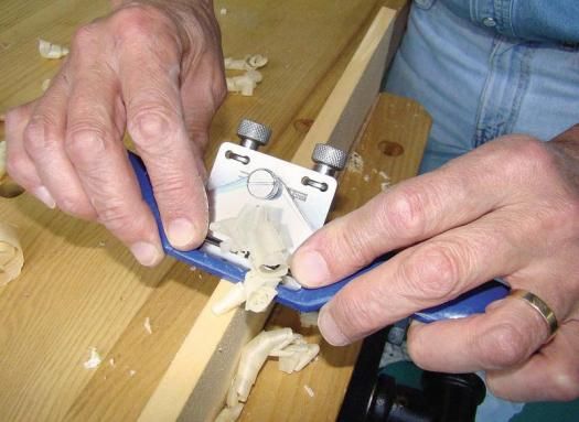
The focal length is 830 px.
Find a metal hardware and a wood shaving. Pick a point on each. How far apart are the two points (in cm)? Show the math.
Metal hardware: at (329, 159), depth ≈ 47.9 cm
Wood shaving: at (260, 258), depth ≈ 44.2 cm
Gap across the image ≈ 6.7 cm
Depth gap = 47.9 − 44.2 = 3.7 cm
Total distance = √(gap across the image² + depth gap²) = √(6.7² + 3.7²) = 7.7 cm
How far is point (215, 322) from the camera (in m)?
0.44
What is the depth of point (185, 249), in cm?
44.8
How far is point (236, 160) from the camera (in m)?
0.48
